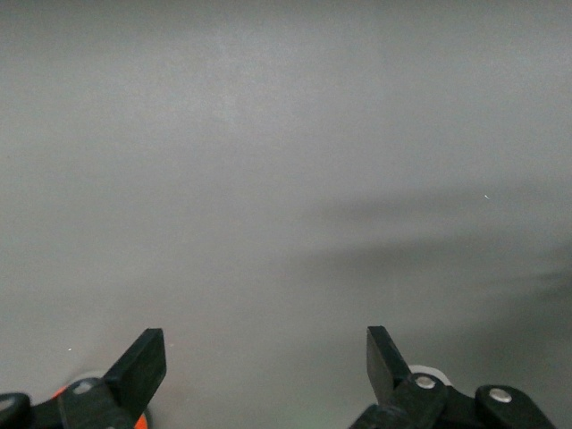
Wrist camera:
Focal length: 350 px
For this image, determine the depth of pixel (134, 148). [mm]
509 mm.
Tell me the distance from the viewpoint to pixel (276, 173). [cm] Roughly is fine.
51 cm.
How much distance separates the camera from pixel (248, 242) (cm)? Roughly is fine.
53 cm.
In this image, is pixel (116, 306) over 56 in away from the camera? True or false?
False.
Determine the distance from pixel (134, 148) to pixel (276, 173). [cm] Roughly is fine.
21 cm.
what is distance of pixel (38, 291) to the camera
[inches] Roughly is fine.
23 in.
